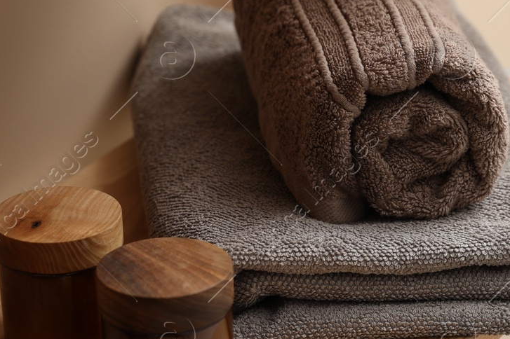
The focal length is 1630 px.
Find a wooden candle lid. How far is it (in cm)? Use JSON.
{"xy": [165, 284], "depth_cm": 76.5}
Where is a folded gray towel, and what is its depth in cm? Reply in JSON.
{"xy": [366, 258], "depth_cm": 86.4}
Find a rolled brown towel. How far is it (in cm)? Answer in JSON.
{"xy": [364, 75], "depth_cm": 86.3}
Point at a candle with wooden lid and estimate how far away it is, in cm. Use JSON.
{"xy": [169, 330], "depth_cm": 76.4}
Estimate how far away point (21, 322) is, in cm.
83.6
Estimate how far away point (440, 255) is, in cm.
87.1
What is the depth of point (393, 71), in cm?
86.5
